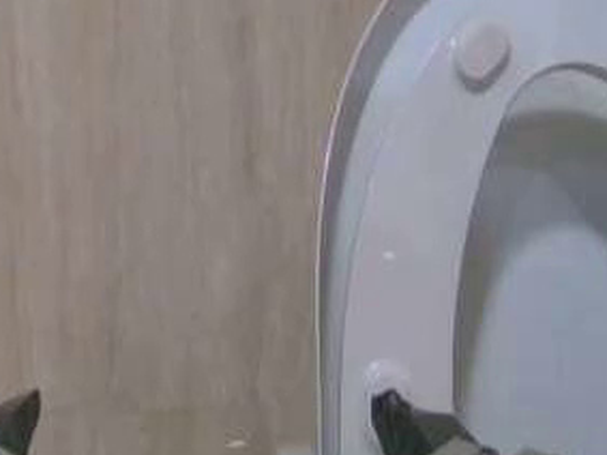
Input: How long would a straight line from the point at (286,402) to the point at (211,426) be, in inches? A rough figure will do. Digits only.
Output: 4
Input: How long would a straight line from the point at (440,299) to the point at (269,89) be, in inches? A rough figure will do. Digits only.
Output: 16
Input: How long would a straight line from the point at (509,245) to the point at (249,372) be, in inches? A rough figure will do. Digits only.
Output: 15
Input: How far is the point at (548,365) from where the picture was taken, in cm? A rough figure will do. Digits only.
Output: 62
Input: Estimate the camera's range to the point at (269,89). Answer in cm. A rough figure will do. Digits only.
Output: 86
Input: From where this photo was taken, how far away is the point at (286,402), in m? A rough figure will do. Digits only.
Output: 0.89
